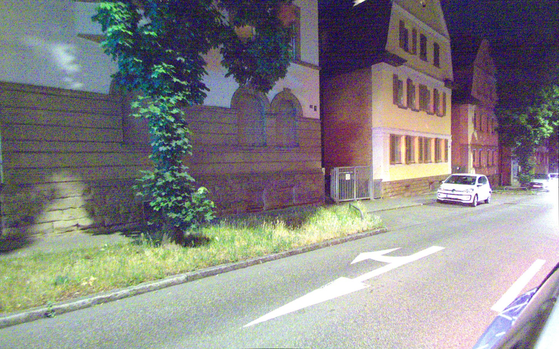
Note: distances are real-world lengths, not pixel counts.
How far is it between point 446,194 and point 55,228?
49.2 ft

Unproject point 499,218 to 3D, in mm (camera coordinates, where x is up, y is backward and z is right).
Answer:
(-1503, -9517, 7360)

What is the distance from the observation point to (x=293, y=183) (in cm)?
1046

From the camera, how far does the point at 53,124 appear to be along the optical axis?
6.05m

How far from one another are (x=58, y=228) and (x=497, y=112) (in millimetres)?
28282

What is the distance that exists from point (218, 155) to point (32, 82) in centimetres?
440

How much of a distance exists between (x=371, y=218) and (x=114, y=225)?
6560 millimetres

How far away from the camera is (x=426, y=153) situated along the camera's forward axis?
70.7 ft

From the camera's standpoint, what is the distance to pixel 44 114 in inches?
234

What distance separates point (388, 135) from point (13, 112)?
560 inches

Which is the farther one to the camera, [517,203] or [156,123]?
[517,203]

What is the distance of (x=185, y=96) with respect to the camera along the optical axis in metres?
4.85

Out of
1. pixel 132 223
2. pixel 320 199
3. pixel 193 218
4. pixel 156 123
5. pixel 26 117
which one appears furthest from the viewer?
pixel 320 199

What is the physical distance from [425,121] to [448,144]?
12.5 ft

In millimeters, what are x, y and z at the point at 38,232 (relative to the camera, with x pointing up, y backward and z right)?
(-1204, -5868, -4824)

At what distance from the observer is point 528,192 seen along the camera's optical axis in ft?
70.8

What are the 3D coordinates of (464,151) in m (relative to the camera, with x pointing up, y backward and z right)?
(1.56, -23.39, 15.31)

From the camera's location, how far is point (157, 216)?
4935mm

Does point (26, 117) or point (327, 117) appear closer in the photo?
point (26, 117)

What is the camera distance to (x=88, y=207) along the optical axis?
641cm

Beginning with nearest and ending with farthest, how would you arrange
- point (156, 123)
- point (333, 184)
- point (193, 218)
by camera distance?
point (156, 123), point (193, 218), point (333, 184)

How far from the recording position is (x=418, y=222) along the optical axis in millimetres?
8784

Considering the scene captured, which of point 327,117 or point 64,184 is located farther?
point 327,117
